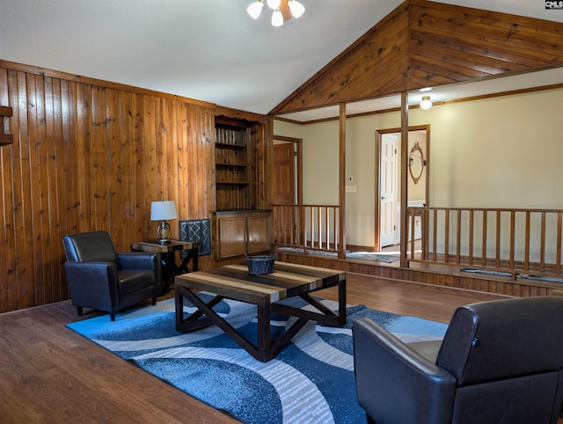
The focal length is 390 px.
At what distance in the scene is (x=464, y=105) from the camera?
596 centimetres

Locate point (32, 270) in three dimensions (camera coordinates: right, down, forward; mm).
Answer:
(-2575, 604, 4004)

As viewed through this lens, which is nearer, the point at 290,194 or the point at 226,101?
the point at 226,101

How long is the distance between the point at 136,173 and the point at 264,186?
2.42 meters

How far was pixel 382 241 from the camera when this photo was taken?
7.15m

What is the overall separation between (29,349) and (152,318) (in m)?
0.99

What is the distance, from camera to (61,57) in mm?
3924

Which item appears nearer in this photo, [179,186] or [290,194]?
[179,186]

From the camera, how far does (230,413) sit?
6.79ft

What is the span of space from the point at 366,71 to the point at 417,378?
4674 mm

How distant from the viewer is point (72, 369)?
8.64 feet

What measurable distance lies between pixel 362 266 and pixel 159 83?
12.0ft

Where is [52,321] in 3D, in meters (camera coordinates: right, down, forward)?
(-2.14, 1.02, 3.62)

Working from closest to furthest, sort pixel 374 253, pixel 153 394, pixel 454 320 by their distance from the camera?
1. pixel 454 320
2. pixel 153 394
3. pixel 374 253

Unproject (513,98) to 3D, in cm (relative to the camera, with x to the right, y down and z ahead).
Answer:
(331, -163, 554)

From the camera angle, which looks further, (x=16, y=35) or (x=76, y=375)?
(x=16, y=35)

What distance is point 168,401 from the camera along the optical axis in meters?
2.21

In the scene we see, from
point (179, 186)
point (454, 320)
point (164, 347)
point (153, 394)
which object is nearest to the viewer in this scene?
point (454, 320)

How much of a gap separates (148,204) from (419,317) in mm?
3491

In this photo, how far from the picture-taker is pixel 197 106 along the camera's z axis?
5648mm

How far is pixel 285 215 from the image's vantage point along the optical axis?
6.83m

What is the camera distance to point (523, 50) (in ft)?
13.3

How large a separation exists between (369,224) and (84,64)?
5086 mm
